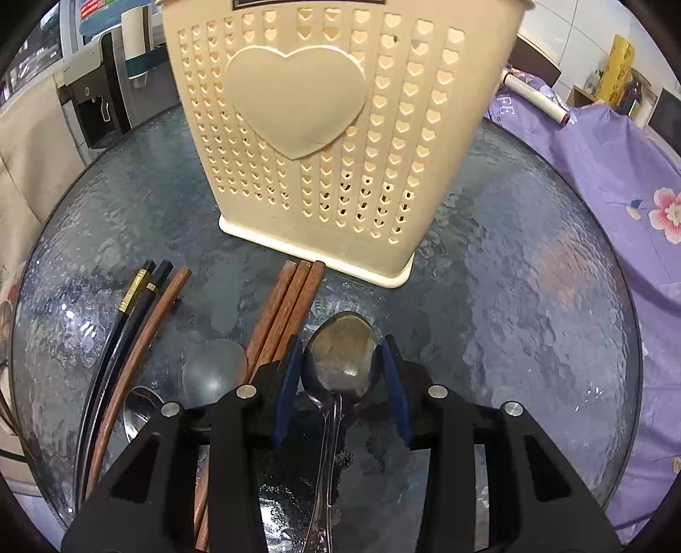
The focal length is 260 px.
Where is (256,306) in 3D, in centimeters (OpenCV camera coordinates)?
(-4.8, 1.8, 14.3)

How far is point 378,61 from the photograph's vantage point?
0.194 feet

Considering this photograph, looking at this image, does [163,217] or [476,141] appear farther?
[476,141]

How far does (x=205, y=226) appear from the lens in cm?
17.3

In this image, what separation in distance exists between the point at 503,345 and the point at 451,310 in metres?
0.04

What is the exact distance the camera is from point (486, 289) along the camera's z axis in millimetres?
162

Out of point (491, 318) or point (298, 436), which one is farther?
point (491, 318)

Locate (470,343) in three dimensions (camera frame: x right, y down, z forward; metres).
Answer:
(0.078, 0.042, 0.140)

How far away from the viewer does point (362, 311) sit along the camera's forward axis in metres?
0.15

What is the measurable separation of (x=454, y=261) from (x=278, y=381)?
14.2 cm

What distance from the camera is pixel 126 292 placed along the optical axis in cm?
13.8

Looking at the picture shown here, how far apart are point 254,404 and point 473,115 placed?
0.382ft

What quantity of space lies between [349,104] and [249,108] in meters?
0.04

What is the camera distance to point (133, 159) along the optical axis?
23.1cm

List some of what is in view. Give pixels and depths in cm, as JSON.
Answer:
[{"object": "steel spoon", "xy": [340, 357], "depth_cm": 11.5}, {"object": "brown chopstick", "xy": [144, 335], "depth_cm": 11.7}, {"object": "cream holder", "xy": [323, 141], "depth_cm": 9.1}]

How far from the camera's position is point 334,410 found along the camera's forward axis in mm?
100

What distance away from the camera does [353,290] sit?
153mm

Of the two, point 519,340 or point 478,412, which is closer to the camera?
point 478,412
